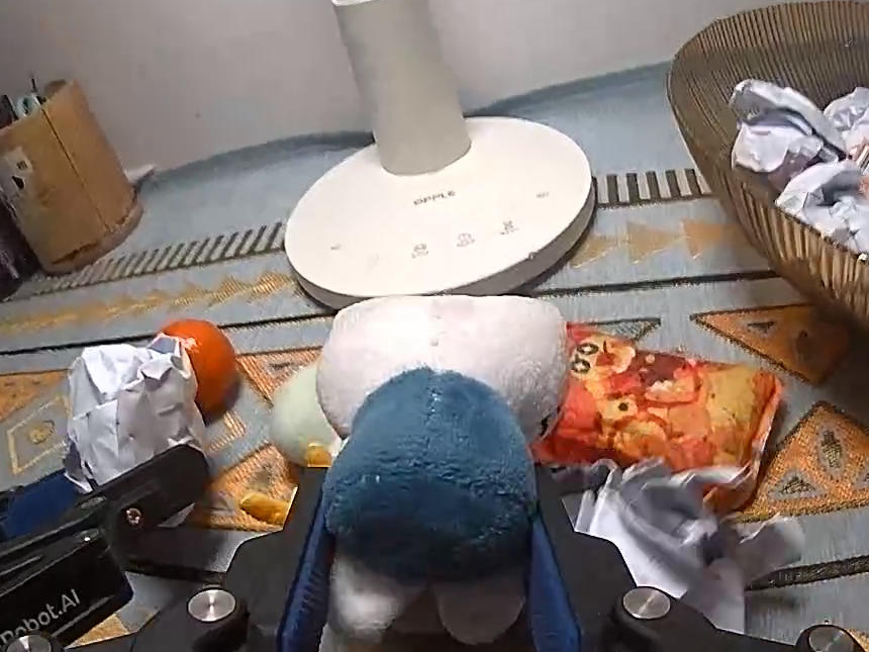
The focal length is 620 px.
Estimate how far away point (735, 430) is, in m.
0.164
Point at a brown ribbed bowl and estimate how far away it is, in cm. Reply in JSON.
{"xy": [825, 50], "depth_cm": 25.6}
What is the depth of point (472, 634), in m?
0.107
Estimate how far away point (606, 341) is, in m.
0.198
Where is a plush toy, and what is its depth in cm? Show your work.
Location: (438, 392)
Edges: (329, 470), (533, 470)
Size in pixels = 533 - 329 = 204 px
True size ≈ 3.6 cm
Depth = focal length * true size / size in pixels = 620 * 3.6 / 204 = 10.9 cm
